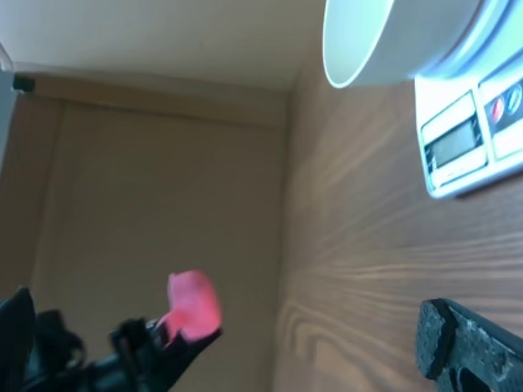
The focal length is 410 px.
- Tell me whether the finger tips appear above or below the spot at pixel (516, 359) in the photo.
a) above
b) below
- a
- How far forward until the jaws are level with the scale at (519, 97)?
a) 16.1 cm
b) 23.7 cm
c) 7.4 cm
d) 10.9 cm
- a
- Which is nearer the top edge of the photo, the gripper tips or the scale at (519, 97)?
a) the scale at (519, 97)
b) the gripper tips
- a
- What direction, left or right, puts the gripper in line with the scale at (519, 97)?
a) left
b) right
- b
